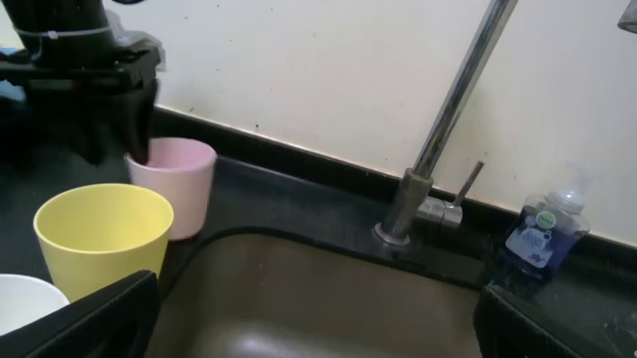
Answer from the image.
| pixel (320, 156) camera depth | 51.6 centimetres |
| pixel of the pink cup | (180, 184) |
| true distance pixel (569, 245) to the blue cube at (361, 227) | no blue cube visible |
| pixel (491, 158) distance from the blue soap bottle at (541, 235) | 13.5 centimetres |
| faucet position in the image | (438, 149) |
